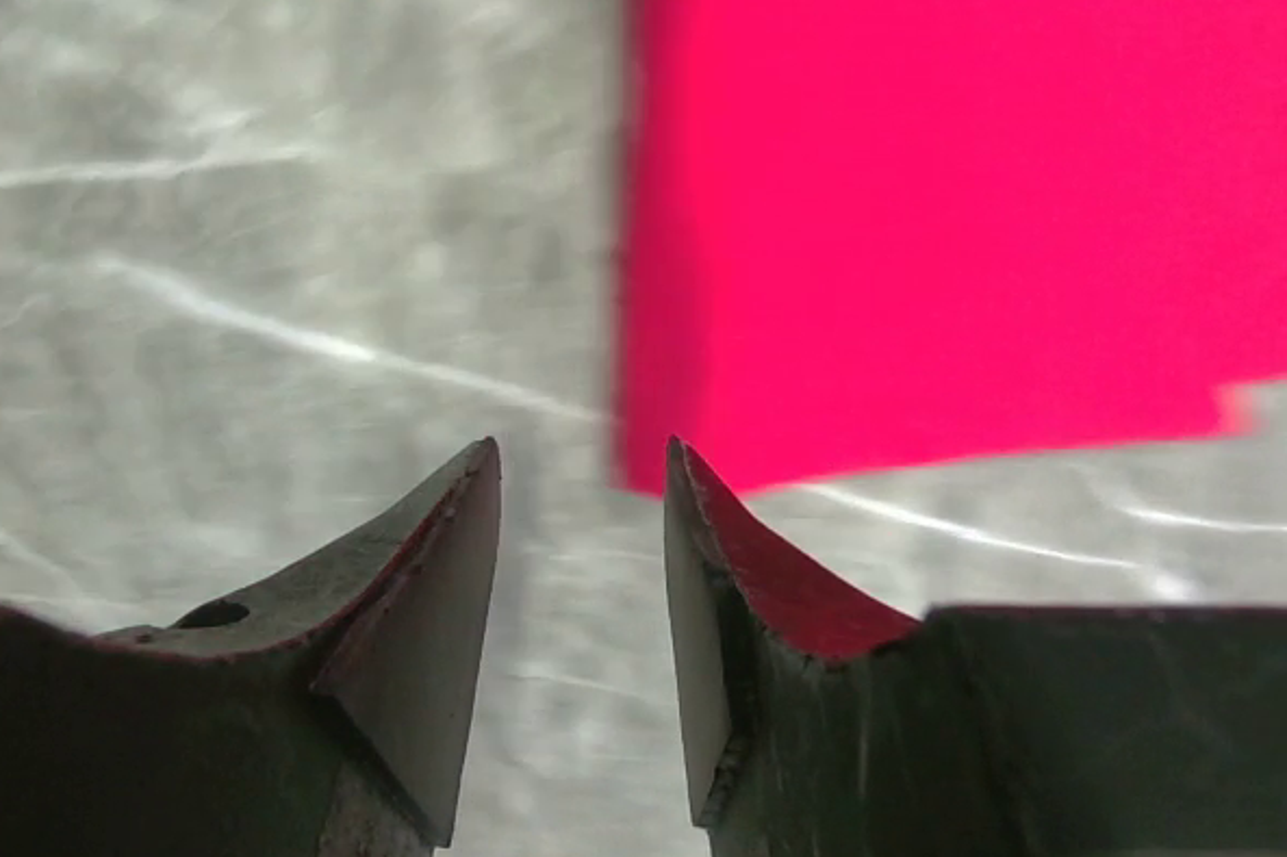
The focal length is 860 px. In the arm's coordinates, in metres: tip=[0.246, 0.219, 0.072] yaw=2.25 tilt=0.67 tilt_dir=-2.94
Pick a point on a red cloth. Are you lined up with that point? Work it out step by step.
Red cloth: pixel (956, 211)
Spot straight below the gripper: (508, 370)
Gap right in the picture ≈ 0.120 m
Gap up in the picture ≈ 0.033 m
Picture right, in the arm's axes = (cos(yaw), sin(yaw)) = (cos(2.25), sin(2.25)) = (-0.628, 0.778)
Picture up, in the arm's axes = (-sin(yaw), cos(yaw)) = (-0.778, -0.628)
Move = gap right · picture right + gap up · picture up = 0.120 · (-0.628, 0.778) + 0.033 · (-0.778, -0.628) = (-0.101, 0.073) m
Target = tip + move = (0.246, 0.219) + (-0.101, 0.073) = (0.145, 0.292) m
Length of the move = √((-0.101)² + 0.073²) = 0.125 m
Lined up (within 0.02 m)? 0.125 ≥ 0.02, so no
